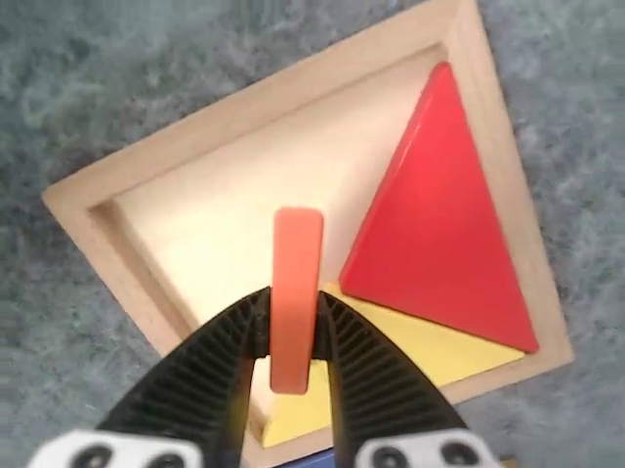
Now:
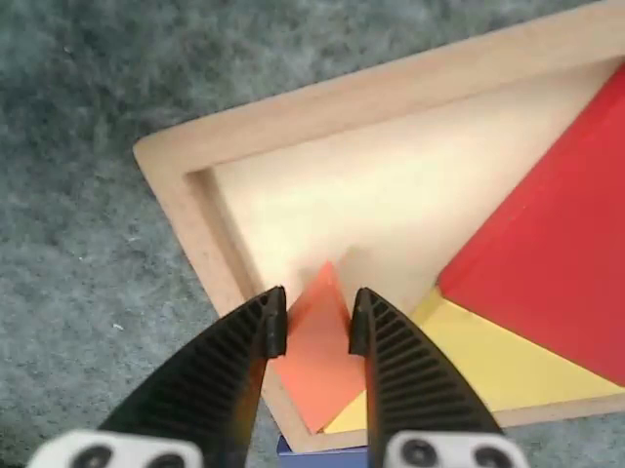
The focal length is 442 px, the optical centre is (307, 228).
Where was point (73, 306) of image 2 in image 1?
[48, 397]
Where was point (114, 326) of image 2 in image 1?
[86, 406]
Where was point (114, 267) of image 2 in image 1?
[69, 353]
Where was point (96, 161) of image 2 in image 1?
[25, 268]
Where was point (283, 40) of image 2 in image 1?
[136, 135]
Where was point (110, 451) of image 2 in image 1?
on the gripper
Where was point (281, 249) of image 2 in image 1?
[198, 299]
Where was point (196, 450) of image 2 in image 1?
on the gripper
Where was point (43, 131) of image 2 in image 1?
out of view
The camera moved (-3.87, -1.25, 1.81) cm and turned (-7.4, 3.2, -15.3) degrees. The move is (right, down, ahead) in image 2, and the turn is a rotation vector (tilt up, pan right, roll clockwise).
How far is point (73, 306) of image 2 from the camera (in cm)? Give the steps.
Match in image 1: (48, 397)
Lens distortion: small
With the camera's turn undone = (48, 397) rotated by (7.4, -3.2, 15.3) degrees = (-6, 263)
Parallax in x = -6 - 73 = -79 px
Pixels from centre = -6 - 307 = -313 px
Depth = (focal length * move right - pixels from centre * move ahead) / parallax = (442 * (-3.87) - (-313) * 1.81) / (-79) = (-1710.54 - (-566.53)) / (-79) = -1144.01 / (-79) = 14.5 cm
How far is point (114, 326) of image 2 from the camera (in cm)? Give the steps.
Match in image 1: (86, 406)
Lens distortion: small
With the camera's turn undone = (86, 406) rotated by (7.4, -3.2, 15.3) degrees = (31, 281)
Parallax in x = 31 - 114 = -83 px
Pixels from centre = 31 - 307 = -276 px
Depth = (focal length * move right - pixels from centre * move ahead) / parallax = (442 * (-3.87) - (-276) * 1.81) / (-83) = (-1710.54 - (-499.56)) / (-83) = -1210.98 / (-83) = 14.6 cm
